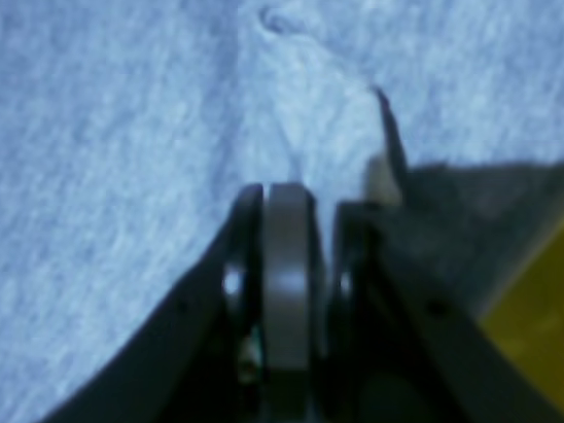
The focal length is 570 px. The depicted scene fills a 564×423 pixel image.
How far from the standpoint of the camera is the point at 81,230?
0.15m

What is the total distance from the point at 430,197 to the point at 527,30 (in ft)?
0.14

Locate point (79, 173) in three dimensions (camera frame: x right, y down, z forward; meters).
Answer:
(-0.051, -0.009, 0.146)

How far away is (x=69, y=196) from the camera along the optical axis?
146mm

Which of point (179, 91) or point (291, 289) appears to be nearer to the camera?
point (291, 289)

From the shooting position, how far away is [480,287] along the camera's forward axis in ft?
0.38

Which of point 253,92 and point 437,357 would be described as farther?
point 253,92

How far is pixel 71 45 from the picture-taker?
0.14m

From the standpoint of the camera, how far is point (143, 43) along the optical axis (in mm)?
140

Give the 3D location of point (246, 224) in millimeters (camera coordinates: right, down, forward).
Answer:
(-6, 3, 100)

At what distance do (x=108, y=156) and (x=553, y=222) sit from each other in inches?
4.18

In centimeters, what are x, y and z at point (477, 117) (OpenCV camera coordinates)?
(4.2, -2.0, 12.0)

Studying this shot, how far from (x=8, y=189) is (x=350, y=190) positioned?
0.09 metres

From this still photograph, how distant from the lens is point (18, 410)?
0.15m

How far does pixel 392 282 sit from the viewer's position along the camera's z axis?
8.8 centimetres

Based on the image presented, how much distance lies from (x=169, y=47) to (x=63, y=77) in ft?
0.09

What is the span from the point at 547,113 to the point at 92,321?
12.2 cm

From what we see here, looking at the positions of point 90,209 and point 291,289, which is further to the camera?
point 90,209

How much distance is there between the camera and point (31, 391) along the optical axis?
0.15 meters

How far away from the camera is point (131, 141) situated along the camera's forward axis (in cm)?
14.3

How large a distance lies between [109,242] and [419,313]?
9.2 cm
